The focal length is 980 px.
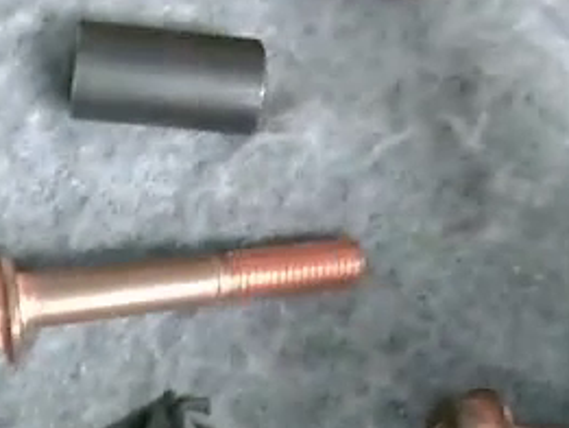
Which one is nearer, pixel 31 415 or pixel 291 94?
pixel 31 415

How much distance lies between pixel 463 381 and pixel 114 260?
6.9 cm

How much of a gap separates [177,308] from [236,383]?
0.018 meters

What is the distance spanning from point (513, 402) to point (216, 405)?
5.7 cm

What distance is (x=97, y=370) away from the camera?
6.75 inches

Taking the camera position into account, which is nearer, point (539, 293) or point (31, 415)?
point (31, 415)

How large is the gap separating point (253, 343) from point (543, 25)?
87mm

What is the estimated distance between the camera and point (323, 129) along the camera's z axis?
0.618ft

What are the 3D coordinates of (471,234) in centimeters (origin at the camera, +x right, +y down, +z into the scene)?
(3.6, 0.4, 19.1)

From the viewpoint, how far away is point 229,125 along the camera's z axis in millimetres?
176

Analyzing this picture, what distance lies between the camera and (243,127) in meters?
0.178

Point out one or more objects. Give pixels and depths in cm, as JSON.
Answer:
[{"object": "bolt", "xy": [158, 287], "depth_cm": 16.9}]

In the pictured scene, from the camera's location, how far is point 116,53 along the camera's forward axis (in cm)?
16.9

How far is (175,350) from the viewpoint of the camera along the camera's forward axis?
0.175 meters

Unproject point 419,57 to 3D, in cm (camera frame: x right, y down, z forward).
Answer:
(2.6, -3.0, 19.5)

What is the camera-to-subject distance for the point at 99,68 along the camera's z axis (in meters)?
0.168

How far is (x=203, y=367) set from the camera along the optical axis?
6.91 inches
